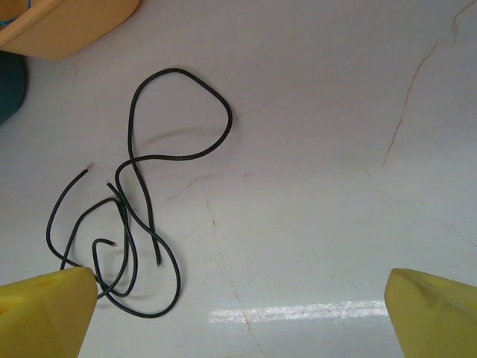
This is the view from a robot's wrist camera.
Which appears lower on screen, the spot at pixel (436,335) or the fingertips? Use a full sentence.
In the image, the spot at pixel (436,335) appears lower than the fingertips.
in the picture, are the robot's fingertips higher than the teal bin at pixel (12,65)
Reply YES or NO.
NO.
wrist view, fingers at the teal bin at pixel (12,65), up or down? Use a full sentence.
To face the teal bin head-on, the arm should shift in its camera frame up.
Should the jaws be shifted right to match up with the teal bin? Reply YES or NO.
NO.
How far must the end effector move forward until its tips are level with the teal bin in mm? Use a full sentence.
In the gripper's forward direction, the gap from the tips to the teal bin measures 217 millimeters.
